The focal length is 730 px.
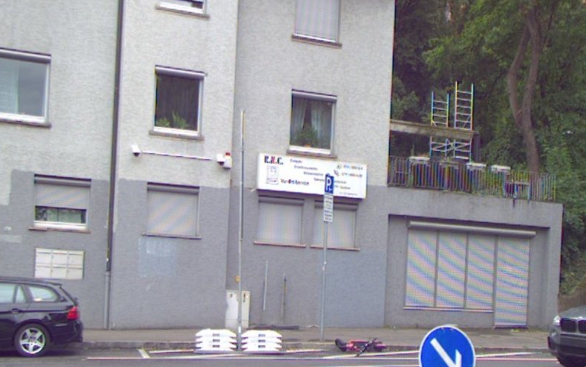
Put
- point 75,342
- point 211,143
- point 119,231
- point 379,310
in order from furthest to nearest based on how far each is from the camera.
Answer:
point 379,310, point 211,143, point 119,231, point 75,342

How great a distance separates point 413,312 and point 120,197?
29.9ft

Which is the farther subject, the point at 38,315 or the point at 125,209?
the point at 125,209

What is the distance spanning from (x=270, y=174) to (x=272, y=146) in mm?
765

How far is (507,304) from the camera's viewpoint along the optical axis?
74.2 ft

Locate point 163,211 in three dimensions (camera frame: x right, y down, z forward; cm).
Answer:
(-327, 69, 1835)

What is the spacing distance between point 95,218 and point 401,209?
8.63 meters

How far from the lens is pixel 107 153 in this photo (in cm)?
1805

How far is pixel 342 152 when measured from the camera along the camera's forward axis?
2070 cm

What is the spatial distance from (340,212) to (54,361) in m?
10.8

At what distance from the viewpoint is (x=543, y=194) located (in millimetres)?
25245

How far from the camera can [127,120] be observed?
1796 centimetres

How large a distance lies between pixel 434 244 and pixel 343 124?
14.6ft

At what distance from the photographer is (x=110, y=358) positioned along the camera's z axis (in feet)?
40.5

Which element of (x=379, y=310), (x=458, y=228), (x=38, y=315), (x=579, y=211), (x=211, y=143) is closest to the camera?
(x=38, y=315)

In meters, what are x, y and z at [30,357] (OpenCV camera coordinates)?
(-4.54, 2.88, 12.27)

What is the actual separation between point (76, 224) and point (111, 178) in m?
1.41

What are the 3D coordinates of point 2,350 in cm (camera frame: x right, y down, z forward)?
(-540, 297, 1316)

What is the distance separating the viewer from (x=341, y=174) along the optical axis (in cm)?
2040

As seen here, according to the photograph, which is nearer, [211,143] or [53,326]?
[53,326]

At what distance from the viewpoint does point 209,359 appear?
40.2ft

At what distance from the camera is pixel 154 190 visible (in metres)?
18.3

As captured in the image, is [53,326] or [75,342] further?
[75,342]
